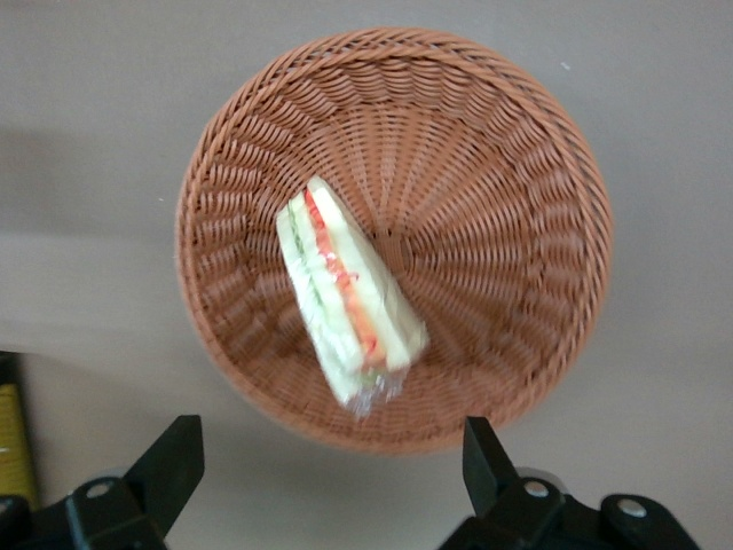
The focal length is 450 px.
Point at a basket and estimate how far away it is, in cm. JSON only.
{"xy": [466, 174], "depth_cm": 32.1}
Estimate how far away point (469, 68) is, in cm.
26.2
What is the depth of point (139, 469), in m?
0.114
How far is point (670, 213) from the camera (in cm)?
32.8
